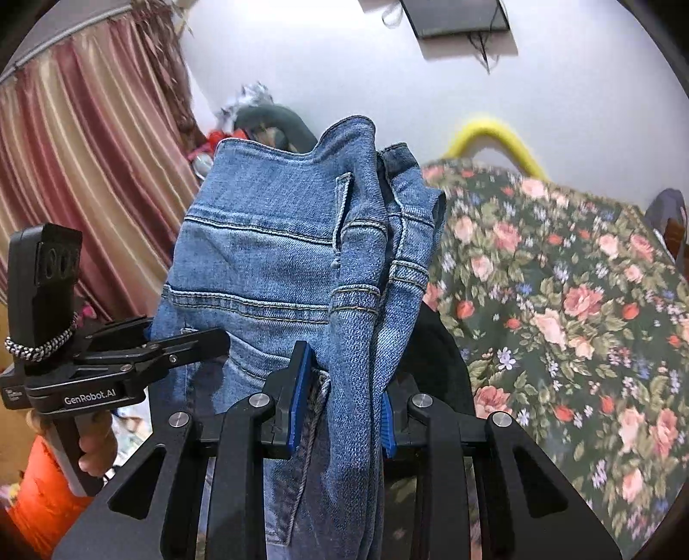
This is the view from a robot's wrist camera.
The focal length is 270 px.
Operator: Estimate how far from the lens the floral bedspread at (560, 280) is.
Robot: Its depth is about 0.272 m.
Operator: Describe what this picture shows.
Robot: A folded piece of blue denim is held up by black grippers in a room with a striped curtain, a white wall and a dark green floral fabric.
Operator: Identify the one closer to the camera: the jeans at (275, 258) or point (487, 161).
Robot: The closer one is the jeans at (275, 258).
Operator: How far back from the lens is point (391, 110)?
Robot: Looks like 1.052 m.
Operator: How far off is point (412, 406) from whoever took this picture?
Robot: Roughly 0.073 m from the viewpoint.
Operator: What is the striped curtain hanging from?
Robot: The striped curtain is hanging from a rod near the top left.
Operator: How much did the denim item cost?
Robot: The photo can't show what it cost.
